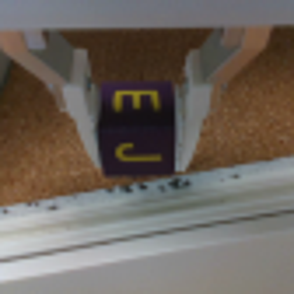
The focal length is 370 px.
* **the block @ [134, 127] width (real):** 3.4 centimeters
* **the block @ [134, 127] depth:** 17.0 centimeters
